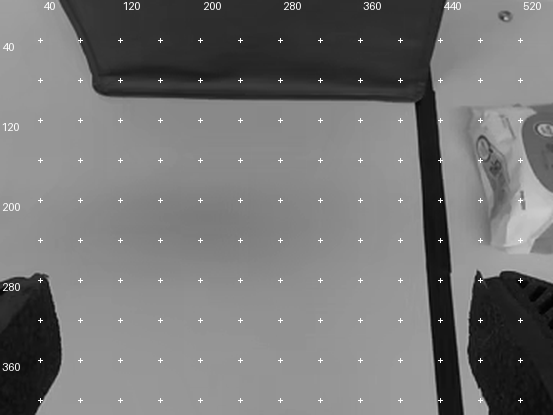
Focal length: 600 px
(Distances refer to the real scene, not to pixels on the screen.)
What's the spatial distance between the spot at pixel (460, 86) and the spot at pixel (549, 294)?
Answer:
19 inches
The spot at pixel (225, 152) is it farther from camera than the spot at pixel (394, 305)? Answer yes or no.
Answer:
Yes
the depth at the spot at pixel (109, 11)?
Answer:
19 inches
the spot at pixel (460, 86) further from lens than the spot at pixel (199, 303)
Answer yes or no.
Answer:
Yes
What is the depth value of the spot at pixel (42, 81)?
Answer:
22 inches
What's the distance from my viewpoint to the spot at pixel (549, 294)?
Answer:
4 inches
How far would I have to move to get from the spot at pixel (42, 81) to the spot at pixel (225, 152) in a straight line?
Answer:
7 inches
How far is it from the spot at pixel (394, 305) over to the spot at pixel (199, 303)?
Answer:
6 inches
